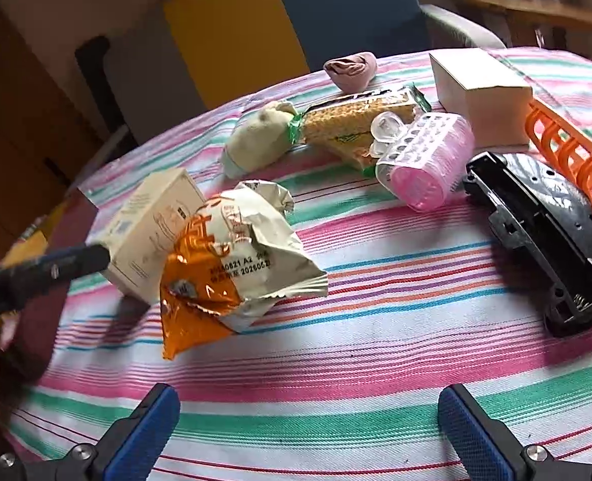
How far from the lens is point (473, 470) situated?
0.061m

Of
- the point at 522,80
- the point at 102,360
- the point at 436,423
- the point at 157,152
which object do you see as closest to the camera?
the point at 436,423

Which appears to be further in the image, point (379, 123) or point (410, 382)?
point (379, 123)

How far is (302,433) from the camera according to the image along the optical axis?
11.2cm

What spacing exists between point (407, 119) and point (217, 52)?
90.9cm

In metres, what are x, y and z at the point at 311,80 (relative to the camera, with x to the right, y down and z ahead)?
(0.019, -0.225, 0.392)

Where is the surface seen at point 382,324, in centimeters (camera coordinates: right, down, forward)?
(3.9, 3.8, 13.3)

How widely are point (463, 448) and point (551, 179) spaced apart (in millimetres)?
139

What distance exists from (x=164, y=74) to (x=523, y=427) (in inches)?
47.99

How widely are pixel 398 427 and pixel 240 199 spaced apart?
12.9 centimetres

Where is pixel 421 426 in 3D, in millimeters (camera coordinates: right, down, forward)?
(48, 69, 96)

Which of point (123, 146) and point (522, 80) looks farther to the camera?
point (123, 146)

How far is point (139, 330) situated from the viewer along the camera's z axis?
0.642 feet

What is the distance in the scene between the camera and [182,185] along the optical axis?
0.223 meters

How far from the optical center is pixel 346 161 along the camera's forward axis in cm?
22.8

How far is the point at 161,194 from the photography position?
21.0cm

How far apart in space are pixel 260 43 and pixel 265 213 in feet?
2.972

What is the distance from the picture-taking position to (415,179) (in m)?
0.155

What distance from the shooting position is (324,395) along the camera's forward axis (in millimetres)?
121

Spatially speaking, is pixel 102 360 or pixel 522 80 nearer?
pixel 522 80

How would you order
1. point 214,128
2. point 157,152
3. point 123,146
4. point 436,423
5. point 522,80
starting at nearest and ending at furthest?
point 436,423 < point 522,80 < point 214,128 < point 157,152 < point 123,146

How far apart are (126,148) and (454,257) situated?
4.288 feet

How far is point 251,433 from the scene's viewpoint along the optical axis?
11.9 cm
